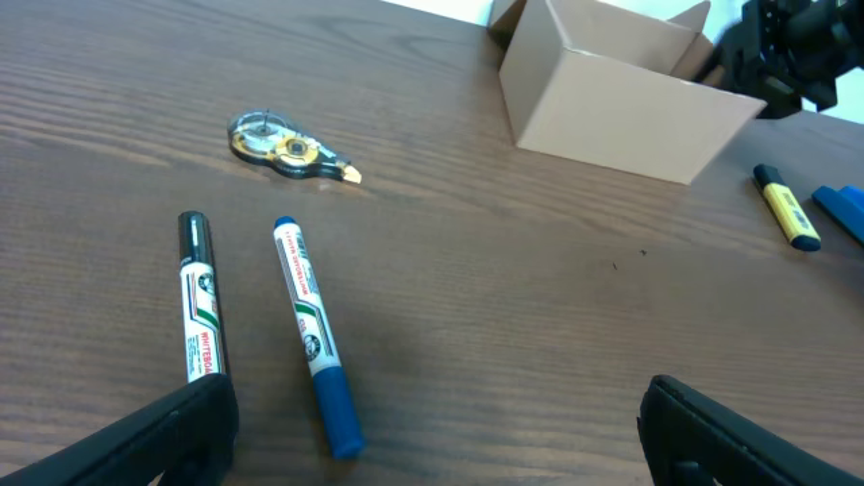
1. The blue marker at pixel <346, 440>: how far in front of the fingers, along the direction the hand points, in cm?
Approximately 6.2 centimetres.
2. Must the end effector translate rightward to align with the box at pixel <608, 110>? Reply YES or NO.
YES
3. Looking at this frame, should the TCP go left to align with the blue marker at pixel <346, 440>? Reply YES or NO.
YES
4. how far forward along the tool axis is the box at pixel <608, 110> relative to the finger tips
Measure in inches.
Around 12.2 inches to go.
